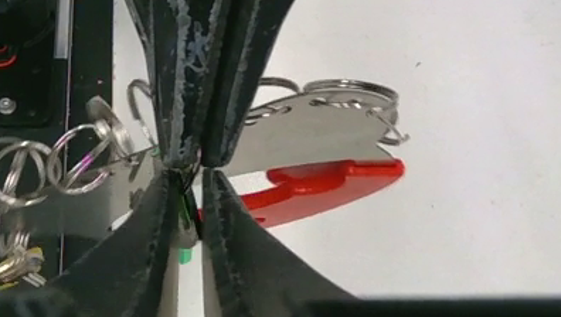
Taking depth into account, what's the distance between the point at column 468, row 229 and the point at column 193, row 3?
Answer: About 435mm
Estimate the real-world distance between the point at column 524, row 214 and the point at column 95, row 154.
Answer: About 345mm
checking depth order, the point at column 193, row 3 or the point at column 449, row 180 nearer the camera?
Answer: The point at column 193, row 3
